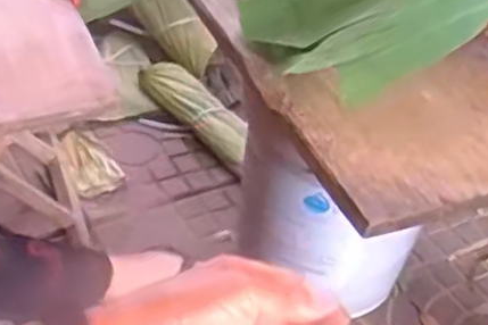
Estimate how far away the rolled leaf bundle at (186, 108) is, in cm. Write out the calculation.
Edges: (142, 68), (243, 158)
True size: about 26.4 cm
Size in the image = sqrt((243 - 142)^2 + (158 - 68)^2) = 135 px
Focal length: about 720 px
Distance = focal length * true size / size in the image = 720 * 26.4 / 135 = 140.8 cm
